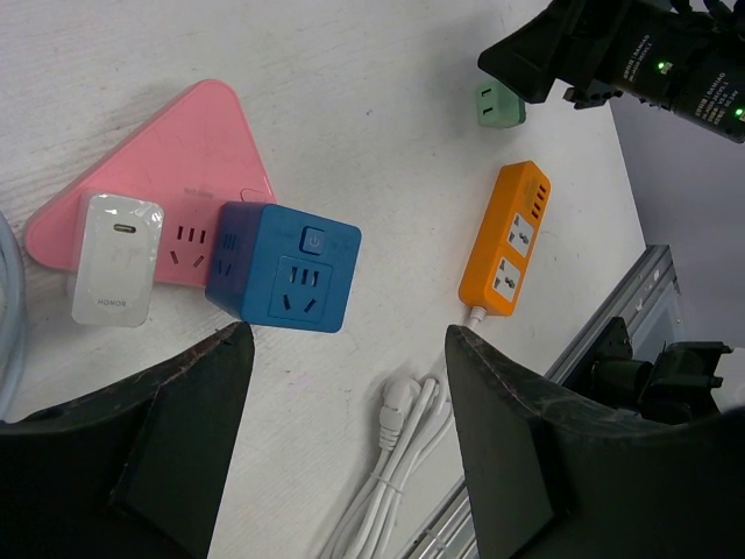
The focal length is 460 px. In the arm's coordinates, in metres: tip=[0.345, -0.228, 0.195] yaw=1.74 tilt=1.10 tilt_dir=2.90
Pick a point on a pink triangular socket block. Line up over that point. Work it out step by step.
Pink triangular socket block: at (192, 160)
Spot straight below the gripper: (187, 325)
Offset right in the image ≈ -0.014 m
Offset up in the image ≈ 0.091 m
Image right, in the arm's axes = (cos(yaw), sin(yaw)) = (cos(1.74), sin(1.74)) = (-0.168, 0.986)
Image up, in the arm's axes = (-sin(yaw), cos(yaw)) = (-0.986, -0.168)
Move = offset right * image right + offset up * image up = -0.014 * (-0.168, 0.986) + 0.091 * (-0.986, -0.168) = (-0.087, -0.029) m
Target = tip + move = (0.345, -0.228) + (-0.087, -0.029) = (0.258, -0.257) m
Length of the move = sqrt((-0.087)^2 + (-0.029)^2) = 0.092 m
Lined up before the move (within 0.02 m)? 0.092 >= 0.02, so no
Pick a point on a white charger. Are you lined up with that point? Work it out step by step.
White charger: at (118, 233)
Spot straight below the gripper: (187, 325)
Offset right in the image ≈ -0.055 m
Offset up in the image ≈ 0.040 m
Image right, in the arm's axes = (cos(yaw), sin(yaw)) = (cos(1.74), sin(1.74)) = (-0.168, 0.986)
Image up, in the arm's axes = (-sin(yaw), cos(yaw)) = (-0.986, -0.168)
Move = offset right * image right + offset up * image up = -0.055 * (-0.168, 0.986) + 0.040 * (-0.986, -0.168) = (-0.030, -0.061) m
Target = tip + move = (0.345, -0.228) + (-0.030, -0.061) = (0.315, -0.289) m
Length of the move = sqrt((-0.030)^2 + (-0.061)^2) = 0.068 m
Lined up (within 0.02 m)? 0.068 >= 0.02, so no
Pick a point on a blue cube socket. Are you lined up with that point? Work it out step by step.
Blue cube socket: at (283, 261)
Spot straight below the gripper: (187, 325)
Offset right in the image ≈ 0.016 m
Offset up in the image ≈ 0.033 m
Image right, in the arm's axes = (cos(yaw), sin(yaw)) = (cos(1.74), sin(1.74)) = (-0.168, 0.986)
Image up, in the arm's axes = (-sin(yaw), cos(yaw)) = (-0.986, -0.168)
Move = offset right * image right + offset up * image up = 0.016 * (-0.168, 0.986) + 0.033 * (-0.986, -0.168) = (-0.035, 0.010) m
Target = tip + move = (0.345, -0.228) + (-0.035, 0.010) = (0.310, -0.218) m
Length of the move = sqrt((-0.035)^2 + 0.010^2) = 0.036 m
Lined up (within 0.02 m)? 0.036 >= 0.02, so no
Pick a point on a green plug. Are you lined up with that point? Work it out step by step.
Green plug: at (501, 107)
Spot straight below the gripper: (187, 325)
Offset right in the image ≈ 0.283 m
Offset up in the image ≈ 0.208 m
Image right, in the arm's axes = (cos(yaw), sin(yaw)) = (cos(1.74), sin(1.74)) = (-0.168, 0.986)
Image up, in the arm's axes = (-sin(yaw), cos(yaw)) = (-0.986, -0.168)
Move = offset right * image right + offset up * image up = 0.283 * (-0.168, 0.986) + 0.208 * (-0.986, -0.168) = (-0.253, 0.244) m
Target = tip + move = (0.345, -0.228) + (-0.253, 0.244) = (0.092, 0.016) m
Length of the move = sqrt((-0.253)^2 + 0.244^2) = 0.351 m
Lined up (within 0.02 m)? 0.351 >= 0.02, so no
